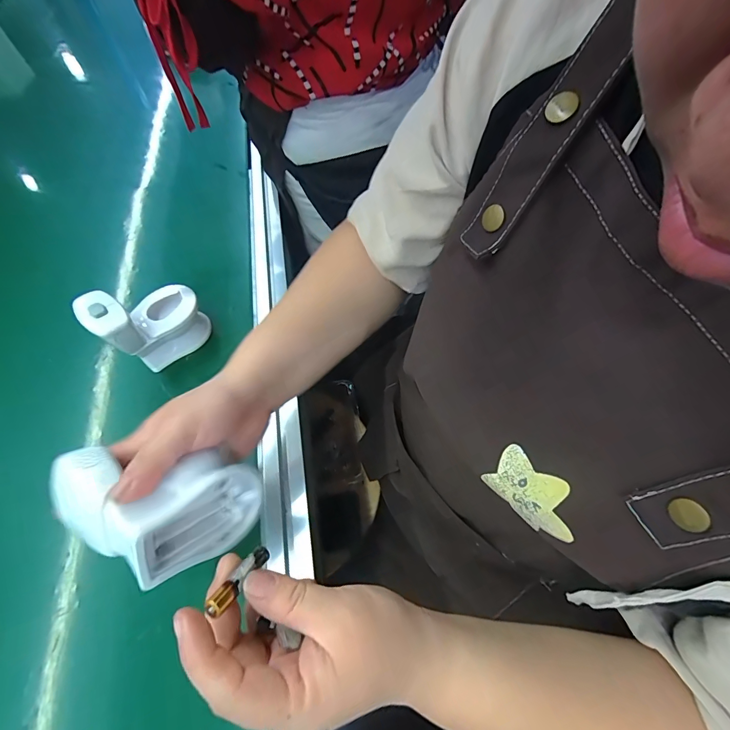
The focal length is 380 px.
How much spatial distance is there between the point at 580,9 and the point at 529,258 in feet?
0.38

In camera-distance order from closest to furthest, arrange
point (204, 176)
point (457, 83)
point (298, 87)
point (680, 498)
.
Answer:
point (680, 498)
point (457, 83)
point (298, 87)
point (204, 176)

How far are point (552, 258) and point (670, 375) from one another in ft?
0.27

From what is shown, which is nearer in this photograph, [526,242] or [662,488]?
[662,488]

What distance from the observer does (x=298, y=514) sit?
42.4 centimetres

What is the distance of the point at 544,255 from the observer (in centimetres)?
21.6

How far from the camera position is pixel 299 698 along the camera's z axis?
0.583 ft

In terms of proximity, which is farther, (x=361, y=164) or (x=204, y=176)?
(x=204, y=176)

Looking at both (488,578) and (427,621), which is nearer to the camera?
(427,621)

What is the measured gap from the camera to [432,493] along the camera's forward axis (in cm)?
37.5

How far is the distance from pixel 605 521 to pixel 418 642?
0.401 feet

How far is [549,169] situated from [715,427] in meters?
0.14

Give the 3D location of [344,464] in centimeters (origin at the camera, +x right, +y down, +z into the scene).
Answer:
(-3.0, 14.7, 56.5)

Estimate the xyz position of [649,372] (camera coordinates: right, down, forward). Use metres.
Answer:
(0.143, 0.004, 0.192)

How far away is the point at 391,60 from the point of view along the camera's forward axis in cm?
41.1

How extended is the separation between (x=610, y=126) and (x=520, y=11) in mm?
84

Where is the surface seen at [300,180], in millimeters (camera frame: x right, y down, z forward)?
(-88, -254, 524)

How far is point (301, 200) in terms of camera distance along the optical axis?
55.6cm

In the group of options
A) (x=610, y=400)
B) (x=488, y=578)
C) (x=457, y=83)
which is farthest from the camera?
(x=488, y=578)

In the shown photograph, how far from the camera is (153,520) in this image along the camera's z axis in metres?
0.22

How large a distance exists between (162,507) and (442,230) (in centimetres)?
27.5

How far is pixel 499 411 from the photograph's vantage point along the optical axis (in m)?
0.27

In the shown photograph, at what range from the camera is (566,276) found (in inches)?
8.37
